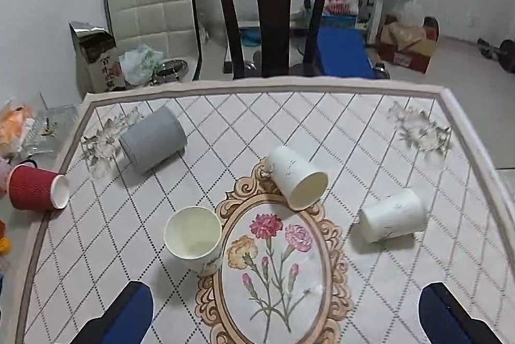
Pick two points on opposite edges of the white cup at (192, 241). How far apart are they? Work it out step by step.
Physical size: about 7.2 cm
Opposite edges: (164, 243), (220, 240)
Size in the image = sqrt((220 - 164)^2 + (243 - 240)^2) = 56 px
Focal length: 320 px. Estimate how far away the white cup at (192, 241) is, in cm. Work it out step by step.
Distance = focal length * physical size / size in the image = 320 * 7.2 / 56 = 41.1 cm
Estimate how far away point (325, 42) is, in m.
1.738
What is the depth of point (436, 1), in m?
2.093
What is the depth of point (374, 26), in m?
2.030
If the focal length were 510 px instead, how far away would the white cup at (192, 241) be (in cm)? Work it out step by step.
Distance = focal length * physical size / size in the image = 510 * 7.2 / 56 = 65.6 cm
